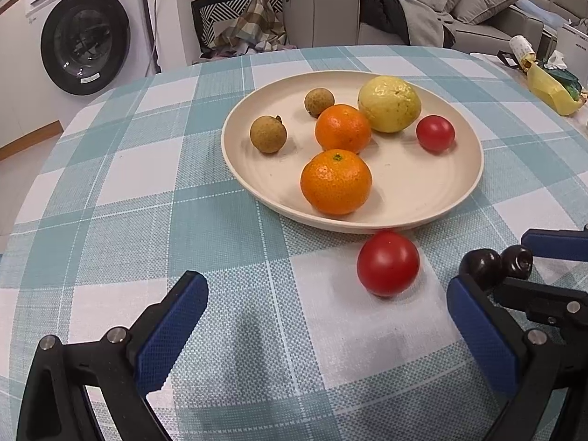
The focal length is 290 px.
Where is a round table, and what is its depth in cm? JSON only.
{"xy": [115, 197], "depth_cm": 21.8}
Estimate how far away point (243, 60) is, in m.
0.441
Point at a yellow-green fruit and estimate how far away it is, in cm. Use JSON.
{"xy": [389, 104], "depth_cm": 24.7}
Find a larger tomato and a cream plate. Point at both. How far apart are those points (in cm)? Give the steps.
Larger tomato: at (387, 263), depth ≈ 15.2 cm
Cream plate: at (433, 197), depth ≈ 22.3 cm
Offset across the image ≈ 6.3 cm
Depth offset = 22.3 − 15.2 = 7.1 cm
Straight-line distance = √(offset across the image² + depth offset²) = √(6.3² + 7.1²) = 9.5 cm
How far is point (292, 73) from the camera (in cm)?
39.7
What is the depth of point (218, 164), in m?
0.254
